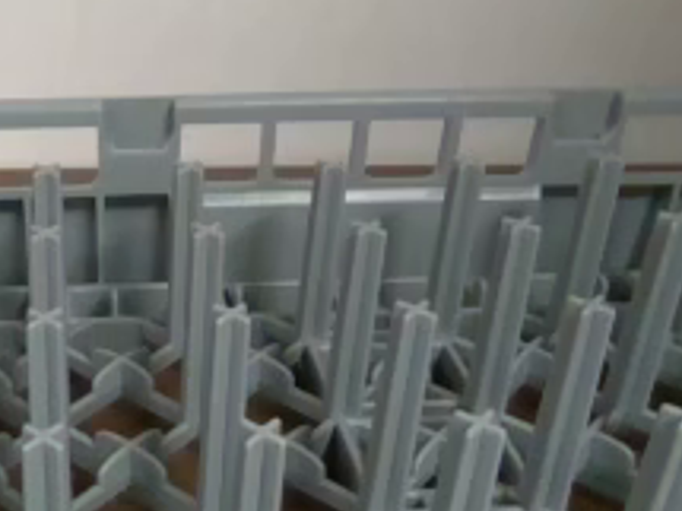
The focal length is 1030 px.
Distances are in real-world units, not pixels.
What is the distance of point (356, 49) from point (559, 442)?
30.6cm

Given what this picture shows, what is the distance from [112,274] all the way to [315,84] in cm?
20.9

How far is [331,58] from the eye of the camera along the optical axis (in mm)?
600

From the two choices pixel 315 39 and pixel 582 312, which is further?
pixel 315 39

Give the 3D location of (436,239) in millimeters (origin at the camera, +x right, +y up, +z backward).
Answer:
(39, 7, -481)

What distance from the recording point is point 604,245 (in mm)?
496

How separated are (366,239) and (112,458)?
0.395 ft

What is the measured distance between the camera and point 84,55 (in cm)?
56.7

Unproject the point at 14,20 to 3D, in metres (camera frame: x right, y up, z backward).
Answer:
(-0.179, 0.131, -0.549)

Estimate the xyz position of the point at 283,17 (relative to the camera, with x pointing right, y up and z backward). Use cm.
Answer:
(-3.4, 13.1, -58.3)

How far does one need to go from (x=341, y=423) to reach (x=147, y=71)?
0.278 m

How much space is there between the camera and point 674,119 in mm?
507

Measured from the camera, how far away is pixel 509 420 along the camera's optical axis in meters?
0.404

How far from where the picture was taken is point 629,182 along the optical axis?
487mm

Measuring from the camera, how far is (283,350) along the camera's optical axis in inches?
17.30

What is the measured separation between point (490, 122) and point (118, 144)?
165 mm

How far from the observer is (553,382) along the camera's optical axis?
0.356 metres

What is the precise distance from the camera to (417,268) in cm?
48.7

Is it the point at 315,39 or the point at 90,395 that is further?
the point at 315,39

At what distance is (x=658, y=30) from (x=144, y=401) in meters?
0.393
